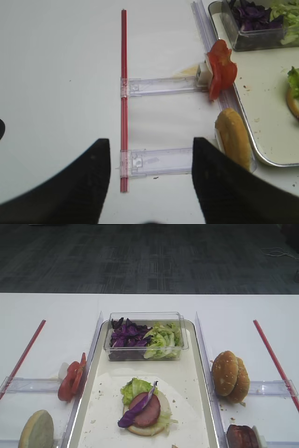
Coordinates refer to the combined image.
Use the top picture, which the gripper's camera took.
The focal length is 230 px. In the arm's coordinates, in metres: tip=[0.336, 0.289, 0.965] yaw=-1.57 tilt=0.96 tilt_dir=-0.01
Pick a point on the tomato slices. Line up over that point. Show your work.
Tomato slices: at (220, 70)
Where the gripper would land: (148, 213)
Gap right in the image ≈ 0.114 m
Gap up in the image ≈ 0.198 m
Image right, in the arm's axes = (cos(yaw), sin(yaw)) = (cos(-1.57), sin(-1.57)) = (0.001, -1.000)
Image up, in the arm's axes = (-sin(yaw), cos(yaw)) = (1.000, 0.001)
Move = gap right × image right + gap up × image up = 0.114 × (0.001, -1.000) + 0.198 × (1.000, 0.001) = (0.198, -0.114) m
New position = tip + move = (0.336, 0.289) + (0.198, -0.114) = (0.534, 0.175) m
Length of the move = √(0.198² + (-0.114)²) = 0.228 m
Lined up before moving (within 0.02 m)? 0.228 ≥ 0.02, so no
